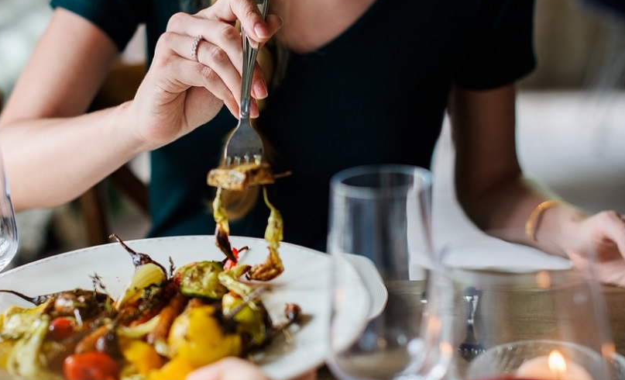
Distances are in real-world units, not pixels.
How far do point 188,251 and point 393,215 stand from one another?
40cm

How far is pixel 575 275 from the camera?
0.45m

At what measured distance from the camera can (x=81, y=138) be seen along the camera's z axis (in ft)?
3.22

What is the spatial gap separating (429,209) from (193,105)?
18.5 inches

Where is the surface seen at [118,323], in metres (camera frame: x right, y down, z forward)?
(-0.15, 0.11, 0.63)

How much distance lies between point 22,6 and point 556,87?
3305 mm

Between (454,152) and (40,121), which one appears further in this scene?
(454,152)

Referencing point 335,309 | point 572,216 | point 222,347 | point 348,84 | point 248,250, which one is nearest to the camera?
point 335,309

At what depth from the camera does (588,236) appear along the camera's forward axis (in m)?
0.92

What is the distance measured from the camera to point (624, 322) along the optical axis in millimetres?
816

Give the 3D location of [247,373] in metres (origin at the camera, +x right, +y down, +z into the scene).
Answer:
(-0.04, 0.12, 0.53)

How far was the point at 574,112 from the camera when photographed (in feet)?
15.0

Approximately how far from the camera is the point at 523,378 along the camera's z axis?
1.61 ft

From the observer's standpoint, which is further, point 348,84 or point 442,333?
point 348,84

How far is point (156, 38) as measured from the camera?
4.05 feet

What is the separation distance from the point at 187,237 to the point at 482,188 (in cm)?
63

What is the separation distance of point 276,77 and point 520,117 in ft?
11.5

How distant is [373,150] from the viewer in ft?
4.09

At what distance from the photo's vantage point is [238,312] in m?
0.61

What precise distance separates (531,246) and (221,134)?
28.8 inches

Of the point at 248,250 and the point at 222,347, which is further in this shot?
the point at 248,250

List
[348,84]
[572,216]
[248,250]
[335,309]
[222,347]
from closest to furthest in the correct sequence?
[335,309] → [222,347] → [248,250] → [572,216] → [348,84]

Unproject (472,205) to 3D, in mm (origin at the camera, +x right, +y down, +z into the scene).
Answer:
(270, 25, 1331)
